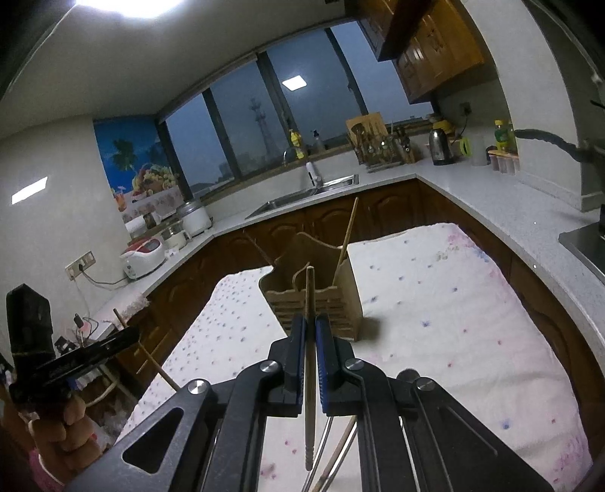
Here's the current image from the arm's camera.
distance camera the spot at pixel (x=354, y=131) Roughly 1.48m.
The spot at pixel (x=400, y=388) nearer to the lens than the spot at pixel (x=256, y=346)? Reply YES or NO. YES.
How far does the spot at pixel (x=272, y=80) lie from the point of view of this shot? Roughly 1.65m.
What distance separates the spot at pixel (x=425, y=212) from the camera? Roughly 1.27m.
